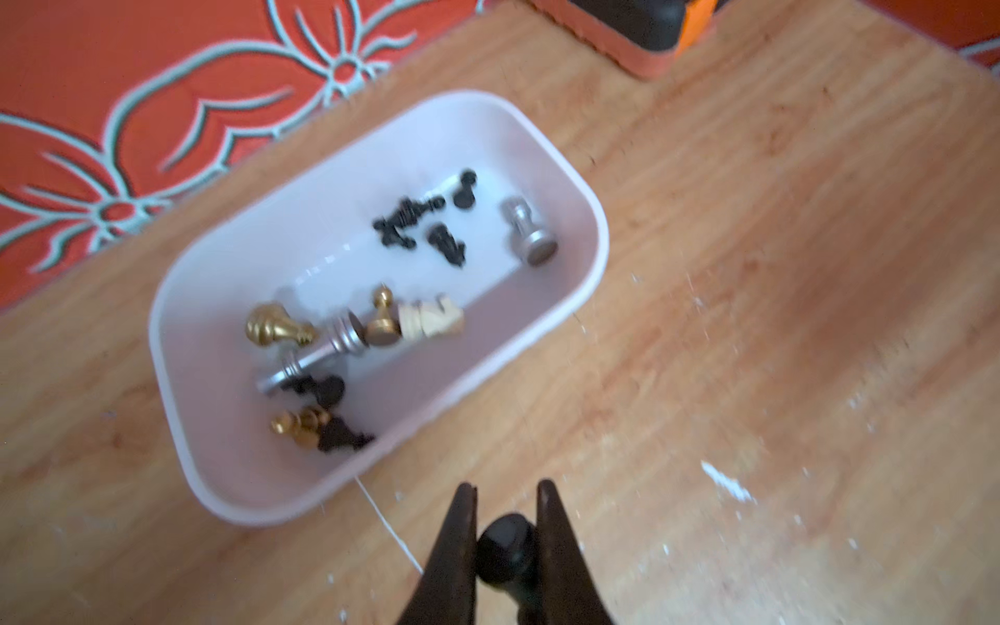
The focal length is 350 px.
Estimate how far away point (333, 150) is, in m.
0.310
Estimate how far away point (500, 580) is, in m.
0.075
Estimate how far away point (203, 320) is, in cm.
21.6
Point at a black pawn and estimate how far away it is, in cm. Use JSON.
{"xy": [463, 198], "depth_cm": 26.5}
